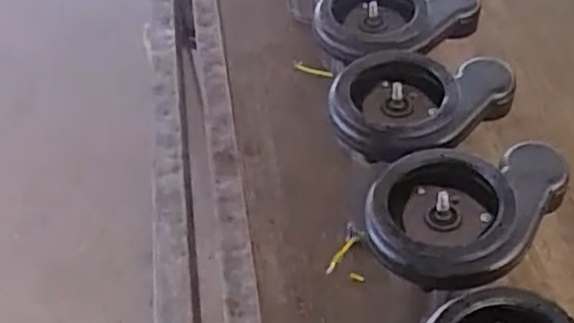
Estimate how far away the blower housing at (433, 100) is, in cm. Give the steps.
Opposite edges: (331, 121), (515, 75)
Actual size ≈ 16.9 cm
Apparent size = √((515 - 331)² + (121 - 75)²) = 190 px
Focal length ≈ 710 px
Depth = focal length · actual size / apparent size = 710 · 16.9 / 190 = 63.2 cm
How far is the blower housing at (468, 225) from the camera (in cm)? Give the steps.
Opposite edges: (365, 202), (562, 202)
Actual size ≈ 15.1 cm
Apparent size = 562 - 365 = 197 px
Depth = focal length · actual size / apparent size = 710 · 15.1 / 197 = 54.4 cm
